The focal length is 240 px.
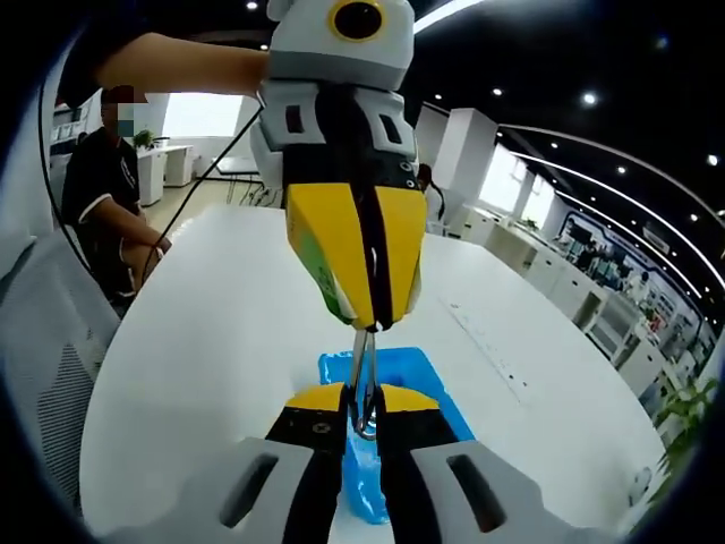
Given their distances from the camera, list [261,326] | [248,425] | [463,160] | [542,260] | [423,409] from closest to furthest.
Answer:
[423,409] → [248,425] → [261,326] → [542,260] → [463,160]

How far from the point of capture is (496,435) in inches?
8.69

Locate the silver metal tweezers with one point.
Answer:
(363,367)

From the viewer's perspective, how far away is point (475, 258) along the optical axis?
0.86 metres

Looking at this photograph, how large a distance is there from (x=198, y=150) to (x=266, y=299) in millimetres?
4680

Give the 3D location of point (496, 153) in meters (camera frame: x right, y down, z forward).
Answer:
(2.929, -2.722, 4.176)

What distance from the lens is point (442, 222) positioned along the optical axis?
2.27m

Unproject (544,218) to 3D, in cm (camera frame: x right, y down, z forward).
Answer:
(480.2, -156.5, 490.4)

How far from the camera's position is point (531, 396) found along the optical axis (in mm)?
290

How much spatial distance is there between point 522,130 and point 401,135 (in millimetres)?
5095

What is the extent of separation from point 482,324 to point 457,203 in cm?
216.0

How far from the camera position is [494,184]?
174.65 inches

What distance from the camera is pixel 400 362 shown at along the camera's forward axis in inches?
10.46

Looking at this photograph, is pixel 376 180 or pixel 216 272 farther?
pixel 216 272

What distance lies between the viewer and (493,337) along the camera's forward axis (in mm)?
419

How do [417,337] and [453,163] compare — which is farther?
[453,163]

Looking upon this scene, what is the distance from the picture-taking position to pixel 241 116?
10.373ft

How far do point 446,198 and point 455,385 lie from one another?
7.349 ft
